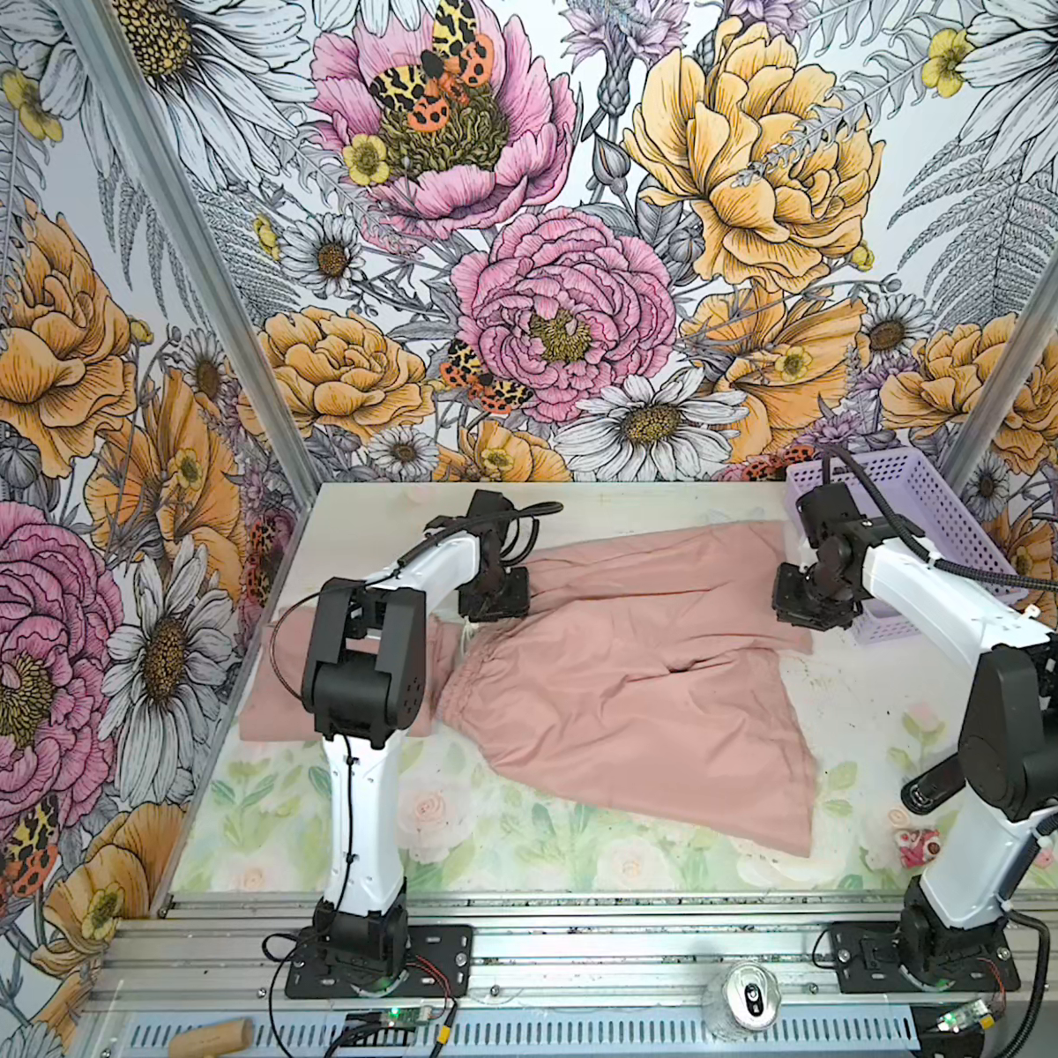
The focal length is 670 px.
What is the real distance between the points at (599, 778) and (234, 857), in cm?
46.3
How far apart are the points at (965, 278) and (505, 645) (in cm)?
85.4
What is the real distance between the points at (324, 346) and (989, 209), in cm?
98.1
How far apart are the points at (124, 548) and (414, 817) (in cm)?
48.0
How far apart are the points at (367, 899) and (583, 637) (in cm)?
42.7
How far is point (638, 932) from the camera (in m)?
0.789
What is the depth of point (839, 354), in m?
1.067
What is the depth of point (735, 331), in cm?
103.5
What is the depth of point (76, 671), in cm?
72.0
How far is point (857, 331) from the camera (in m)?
1.042
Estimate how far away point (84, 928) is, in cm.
72.9
